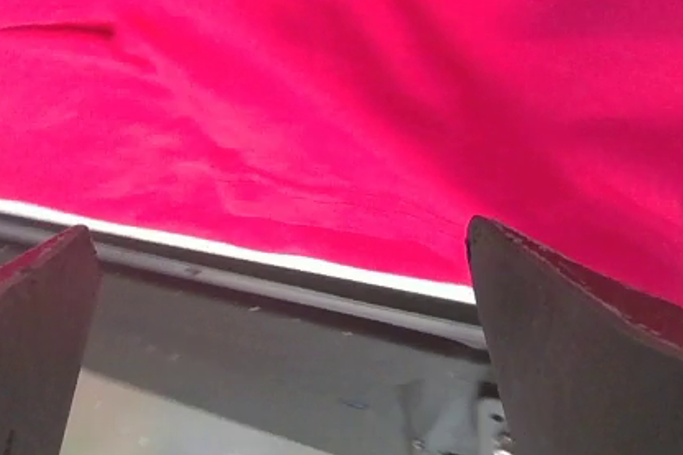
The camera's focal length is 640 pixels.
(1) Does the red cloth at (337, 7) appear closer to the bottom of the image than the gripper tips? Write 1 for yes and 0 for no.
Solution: 0.
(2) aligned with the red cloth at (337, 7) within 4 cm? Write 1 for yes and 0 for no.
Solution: 1
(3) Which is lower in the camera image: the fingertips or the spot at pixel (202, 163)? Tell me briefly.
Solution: The fingertips are lower in the camera image.
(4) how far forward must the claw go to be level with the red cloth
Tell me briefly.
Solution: Approximately 9.0 cm.
